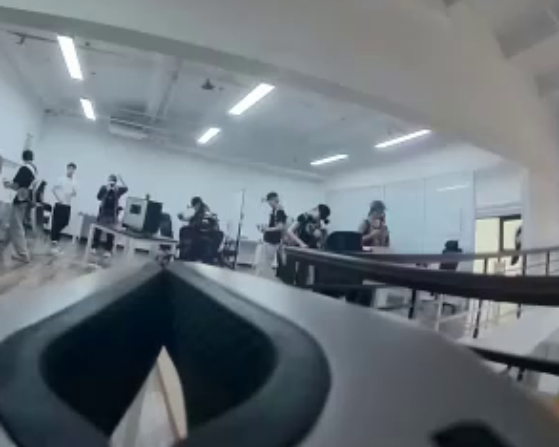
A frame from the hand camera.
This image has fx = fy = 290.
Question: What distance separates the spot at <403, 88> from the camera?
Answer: 2.37 meters

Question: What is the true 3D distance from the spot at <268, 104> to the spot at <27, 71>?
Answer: 4.33 meters

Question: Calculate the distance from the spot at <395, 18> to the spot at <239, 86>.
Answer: 2.63 meters

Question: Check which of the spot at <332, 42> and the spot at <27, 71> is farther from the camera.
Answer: The spot at <27, 71>

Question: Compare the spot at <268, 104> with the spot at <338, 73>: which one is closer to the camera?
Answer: The spot at <338, 73>

